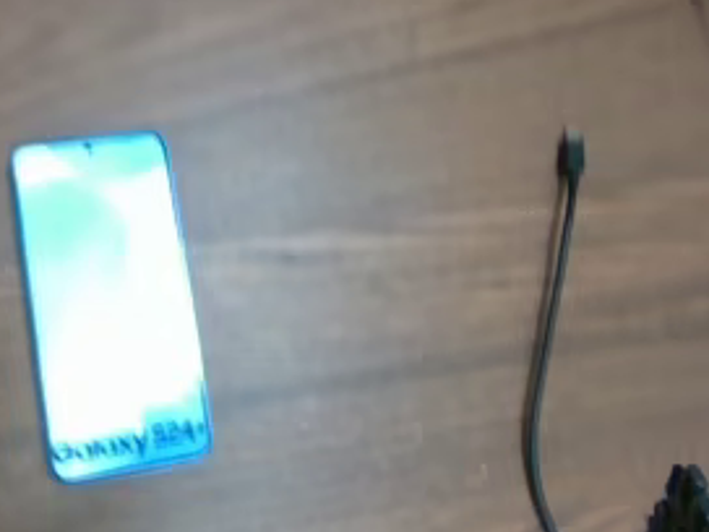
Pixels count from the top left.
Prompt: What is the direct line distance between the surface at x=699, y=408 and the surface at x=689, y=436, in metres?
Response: 0.018 metres

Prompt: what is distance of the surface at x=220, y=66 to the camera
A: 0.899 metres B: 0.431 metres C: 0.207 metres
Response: B

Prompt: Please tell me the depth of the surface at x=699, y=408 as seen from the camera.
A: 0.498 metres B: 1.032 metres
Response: A

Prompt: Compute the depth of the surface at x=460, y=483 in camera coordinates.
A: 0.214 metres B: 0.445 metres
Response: B

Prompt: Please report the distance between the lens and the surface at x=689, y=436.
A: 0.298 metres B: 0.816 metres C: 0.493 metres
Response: C

